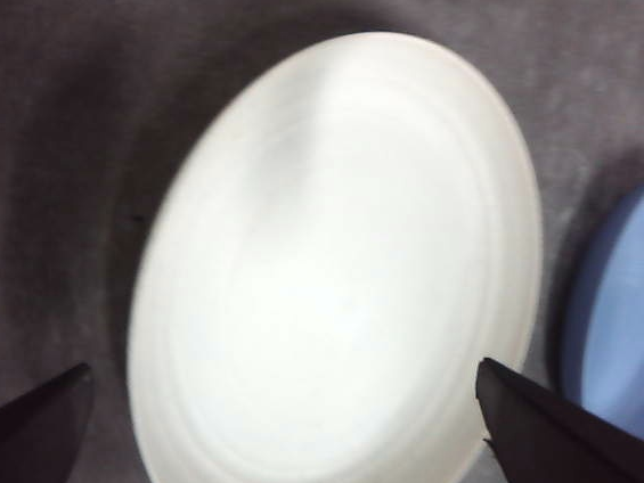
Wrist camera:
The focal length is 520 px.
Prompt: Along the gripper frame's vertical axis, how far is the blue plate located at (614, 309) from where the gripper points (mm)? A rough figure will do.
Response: down by 91 mm

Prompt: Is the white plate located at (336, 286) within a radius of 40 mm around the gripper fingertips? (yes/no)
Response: no

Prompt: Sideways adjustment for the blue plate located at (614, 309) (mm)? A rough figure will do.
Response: right by 222 mm

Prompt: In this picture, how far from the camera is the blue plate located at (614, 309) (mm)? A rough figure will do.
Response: 356 mm

